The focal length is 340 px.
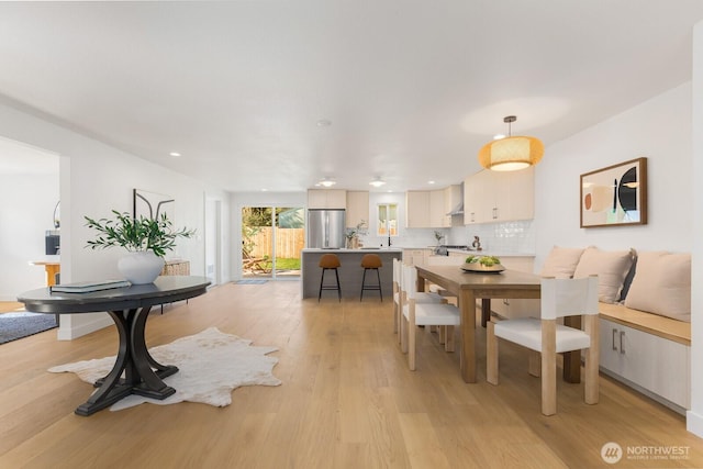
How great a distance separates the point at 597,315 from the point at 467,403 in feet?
3.45

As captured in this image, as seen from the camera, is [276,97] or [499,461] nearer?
[499,461]

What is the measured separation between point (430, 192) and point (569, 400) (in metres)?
6.42

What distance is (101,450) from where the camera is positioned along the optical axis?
1815mm

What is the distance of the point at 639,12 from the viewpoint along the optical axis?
1.83 m

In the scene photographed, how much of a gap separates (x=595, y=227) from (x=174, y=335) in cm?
487

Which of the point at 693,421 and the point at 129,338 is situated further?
the point at 129,338

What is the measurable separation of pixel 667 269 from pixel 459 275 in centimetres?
149

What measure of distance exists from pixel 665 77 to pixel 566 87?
686 millimetres

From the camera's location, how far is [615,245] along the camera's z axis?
3.39 metres

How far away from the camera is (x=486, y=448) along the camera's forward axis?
1.80 meters

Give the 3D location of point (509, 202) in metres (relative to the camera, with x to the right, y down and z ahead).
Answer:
(2.45, -0.50, 5.29)

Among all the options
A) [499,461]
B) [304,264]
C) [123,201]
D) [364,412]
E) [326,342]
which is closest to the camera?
[499,461]

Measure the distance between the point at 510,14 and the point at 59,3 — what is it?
236 centimetres

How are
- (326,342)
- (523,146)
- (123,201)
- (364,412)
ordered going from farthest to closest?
(123,201), (326,342), (523,146), (364,412)

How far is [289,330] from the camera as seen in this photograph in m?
4.17

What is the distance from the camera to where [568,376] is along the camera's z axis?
2.63 m

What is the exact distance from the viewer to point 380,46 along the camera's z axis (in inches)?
84.7

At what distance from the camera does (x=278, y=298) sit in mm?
6395

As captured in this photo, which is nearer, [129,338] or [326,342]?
[129,338]

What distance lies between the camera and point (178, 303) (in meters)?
5.86

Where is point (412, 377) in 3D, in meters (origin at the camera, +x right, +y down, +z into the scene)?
(0.49, 1.15, 2.75)

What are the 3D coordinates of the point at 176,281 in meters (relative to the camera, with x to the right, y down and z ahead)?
(-1.42, 0.38, 2.75)
